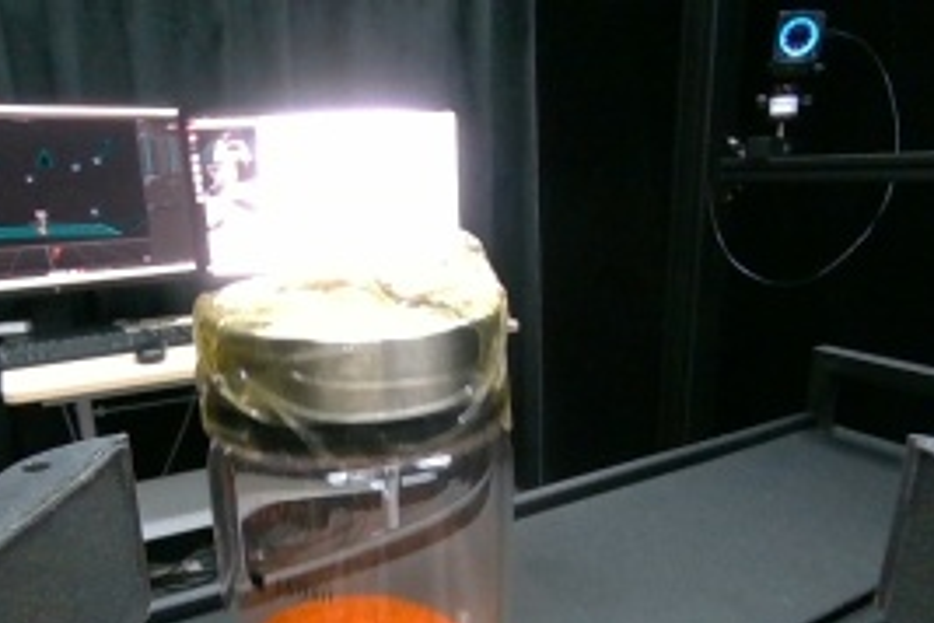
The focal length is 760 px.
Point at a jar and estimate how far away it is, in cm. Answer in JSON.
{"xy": [355, 351], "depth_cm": 10.9}
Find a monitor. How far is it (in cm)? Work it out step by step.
Position in the image: (19, 201)
Opposite edges: (12, 105), (25, 293)
Size in the image = √((25 - 12)² + (293 - 105)²) = 188 px
Actual size ≈ 33.5 cm
Depth = focal length · actual size / size in the image = 760 · 33.5 / 188 = 135.4 cm
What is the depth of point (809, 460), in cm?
32.3
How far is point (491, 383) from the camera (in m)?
0.125
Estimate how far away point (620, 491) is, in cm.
29.7
